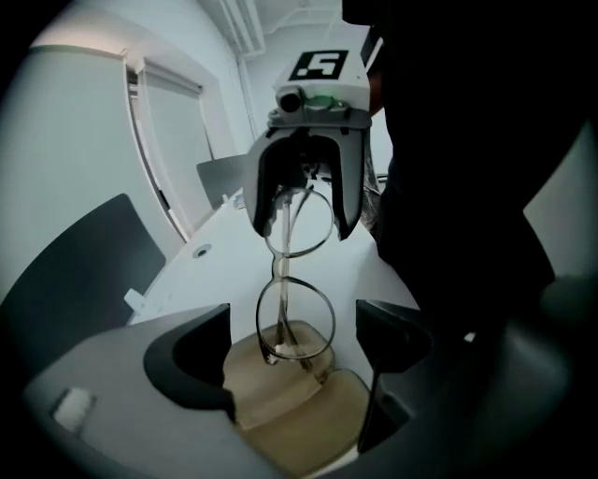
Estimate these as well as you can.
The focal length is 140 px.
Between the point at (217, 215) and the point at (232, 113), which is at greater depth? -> point at (232, 113)
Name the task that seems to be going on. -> Handling a pair of glasses with grippers
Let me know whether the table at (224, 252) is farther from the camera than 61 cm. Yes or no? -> no
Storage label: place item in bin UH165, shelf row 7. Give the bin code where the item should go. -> UH165
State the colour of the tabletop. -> White
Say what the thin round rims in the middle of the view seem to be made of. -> They seem to be made of thin metal wire.
